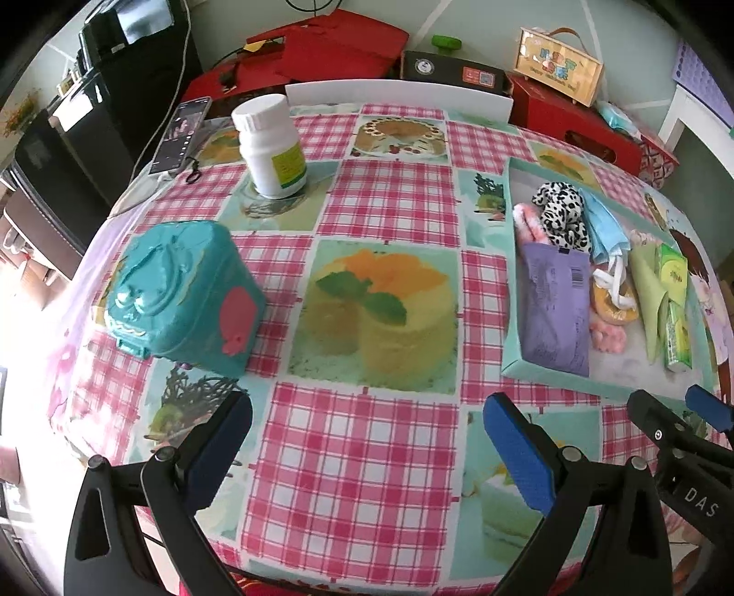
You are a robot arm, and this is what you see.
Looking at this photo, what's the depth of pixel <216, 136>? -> Roughly 13.5 in from the viewpoint.
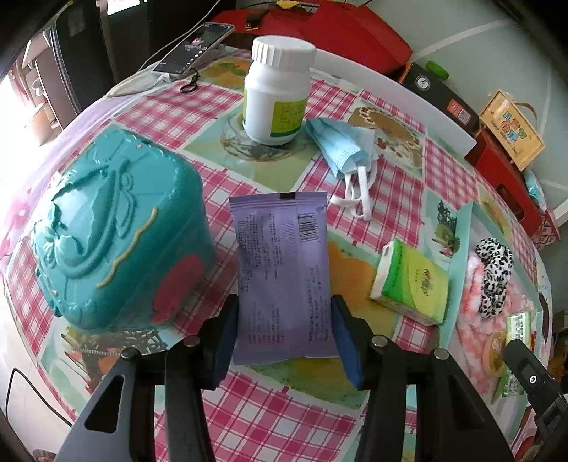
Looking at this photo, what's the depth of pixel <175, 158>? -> Roughly 2.8 in from the viewpoint.
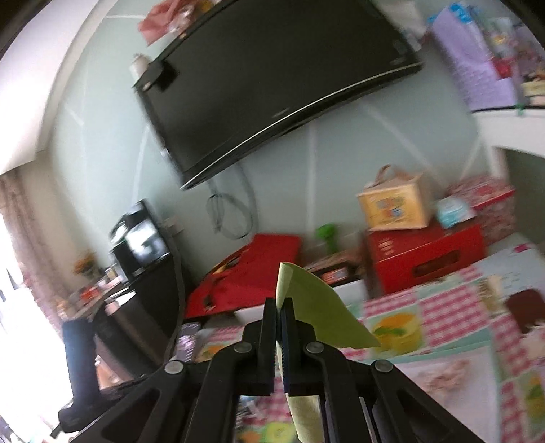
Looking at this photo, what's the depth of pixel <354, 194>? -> Roughly 28.9 in from the viewpoint.
